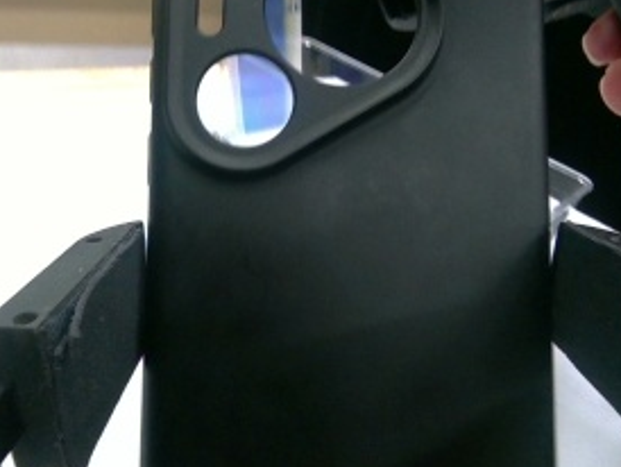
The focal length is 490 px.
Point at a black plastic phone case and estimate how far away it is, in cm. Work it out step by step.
Pixel: (347, 345)
Opposite edges: (148, 242), (547, 242)
Size in pixels = 547 - 148 = 399 px
Real size ≈ 7.0 cm
Depth = focal length × real size / size in pixels = 490 × 7.0 / 399 = 8.6 cm
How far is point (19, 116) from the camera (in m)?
0.377
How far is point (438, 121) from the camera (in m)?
0.087
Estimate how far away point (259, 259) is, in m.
0.083
